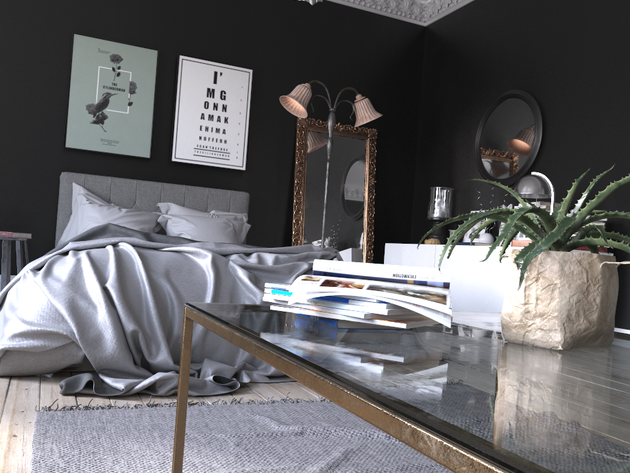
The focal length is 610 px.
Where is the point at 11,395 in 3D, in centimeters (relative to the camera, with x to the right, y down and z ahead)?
(-133, 70, 269)

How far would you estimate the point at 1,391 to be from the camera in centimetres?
274

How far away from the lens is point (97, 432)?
2.24 m

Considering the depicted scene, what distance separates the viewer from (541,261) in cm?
119

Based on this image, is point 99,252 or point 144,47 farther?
point 144,47

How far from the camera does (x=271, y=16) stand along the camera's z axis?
257 inches

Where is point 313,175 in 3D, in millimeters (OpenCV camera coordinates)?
(-15, -664, 6643)

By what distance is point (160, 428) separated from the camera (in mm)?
2340

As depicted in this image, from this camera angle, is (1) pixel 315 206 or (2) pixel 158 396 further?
(1) pixel 315 206

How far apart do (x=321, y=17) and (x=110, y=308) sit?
4758 millimetres

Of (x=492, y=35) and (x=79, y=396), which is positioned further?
(x=492, y=35)

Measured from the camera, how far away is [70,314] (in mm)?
3011

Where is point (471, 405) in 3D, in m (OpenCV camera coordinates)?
(0.17, 0.19, 0.66)

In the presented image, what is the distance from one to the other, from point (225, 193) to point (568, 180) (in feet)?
10.6

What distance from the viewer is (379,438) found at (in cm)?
237

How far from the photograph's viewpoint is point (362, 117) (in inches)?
242

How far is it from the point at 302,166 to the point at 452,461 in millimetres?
6124

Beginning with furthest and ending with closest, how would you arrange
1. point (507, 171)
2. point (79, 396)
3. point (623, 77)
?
point (507, 171) > point (623, 77) > point (79, 396)

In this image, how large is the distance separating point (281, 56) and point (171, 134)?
58.6 inches

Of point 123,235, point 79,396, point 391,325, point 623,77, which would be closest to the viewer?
point 391,325

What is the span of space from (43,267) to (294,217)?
3.34 meters

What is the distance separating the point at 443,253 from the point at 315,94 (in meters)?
5.83

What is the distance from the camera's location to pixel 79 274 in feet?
10.6
